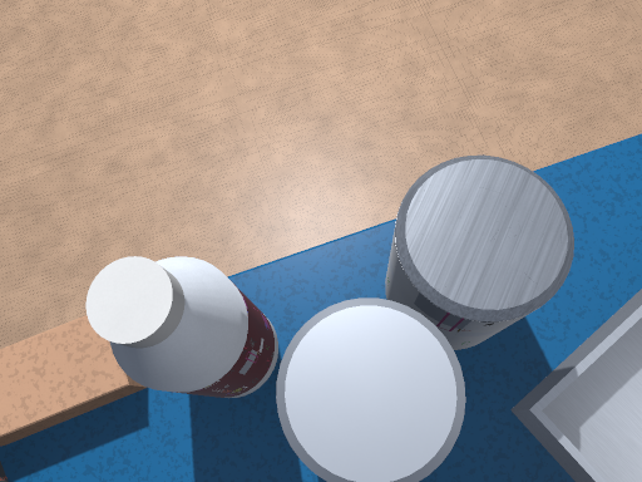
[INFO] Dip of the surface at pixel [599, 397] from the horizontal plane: 0 degrees
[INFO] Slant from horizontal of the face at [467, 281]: 0 degrees
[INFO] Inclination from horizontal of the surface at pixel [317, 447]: 0 degrees
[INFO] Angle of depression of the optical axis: 72 degrees
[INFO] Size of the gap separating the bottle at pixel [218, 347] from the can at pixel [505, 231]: 70 mm
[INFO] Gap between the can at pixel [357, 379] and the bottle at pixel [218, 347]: 20 mm
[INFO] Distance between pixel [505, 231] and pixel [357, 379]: 86 mm
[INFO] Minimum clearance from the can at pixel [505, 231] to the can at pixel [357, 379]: 6 mm
